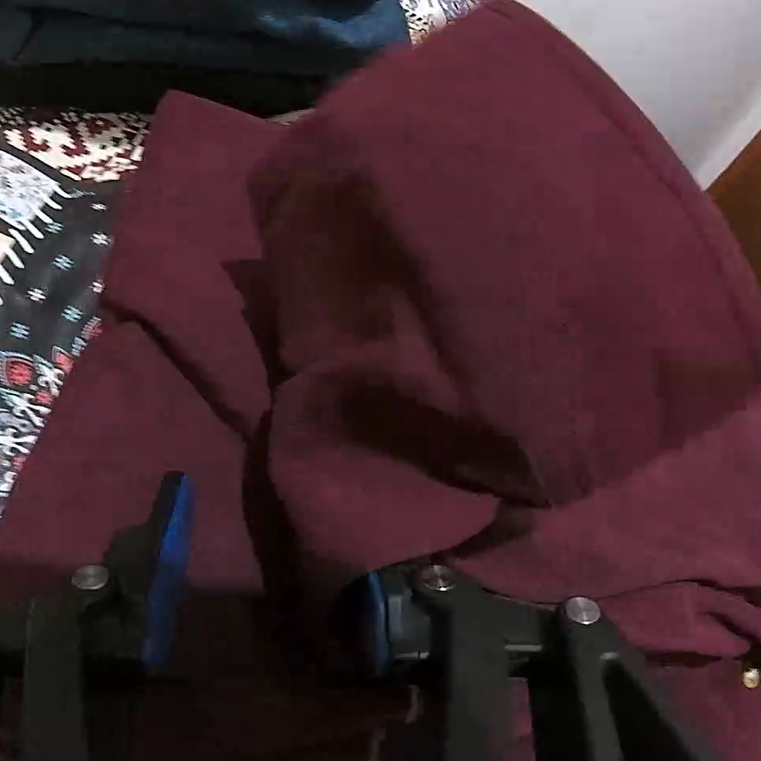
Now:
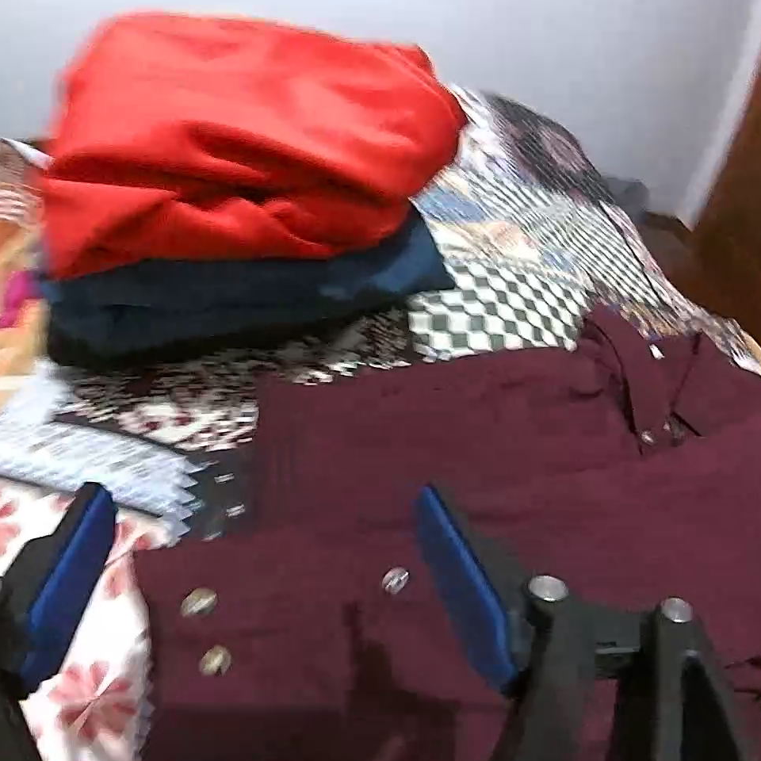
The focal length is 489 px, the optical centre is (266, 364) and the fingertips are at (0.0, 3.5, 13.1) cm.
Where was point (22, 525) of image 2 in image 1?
out of view
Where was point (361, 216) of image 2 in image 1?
out of view
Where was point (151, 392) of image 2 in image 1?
[53, 121]
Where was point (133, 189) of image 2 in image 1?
out of view
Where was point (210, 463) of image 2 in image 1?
[88, 192]
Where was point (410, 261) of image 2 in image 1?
[371, 20]
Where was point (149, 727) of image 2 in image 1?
out of view
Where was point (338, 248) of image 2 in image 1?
out of view
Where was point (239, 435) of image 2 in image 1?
[127, 168]
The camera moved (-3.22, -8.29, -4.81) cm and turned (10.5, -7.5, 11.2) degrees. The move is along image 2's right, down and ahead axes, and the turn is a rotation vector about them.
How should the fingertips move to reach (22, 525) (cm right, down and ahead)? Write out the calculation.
Same point in image 1: out of view, so can't triangulate
Depth by eye ≈ 22.1 cm
Right of the camera ≈ -12.6 cm
Down from the camera ≈ 8.3 cm
Offset = (right, down, depth) − fingertips = (-12.6, 8.3, 22.1) − (0.0, 3.5, 13.1) = (-12.6, 4.8, 9.0) cm
Would the fingertips close on that exact spot? no
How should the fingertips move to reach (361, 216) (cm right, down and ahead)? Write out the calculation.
Same point in image 1: out of view, so can't triangulate
Depth by eye ≈ 22.6 cm
Right of the camera ≈ 4.6 cm
Down from the camera ≈ -7.2 cm
Offset = (right, down, depth) − fingertips = (4.6, -7.2, 22.6) − (0.0, 3.5, 13.1) = (4.6, -10.7, 9.5) cm
Would the fingertips close on that exact spot? no
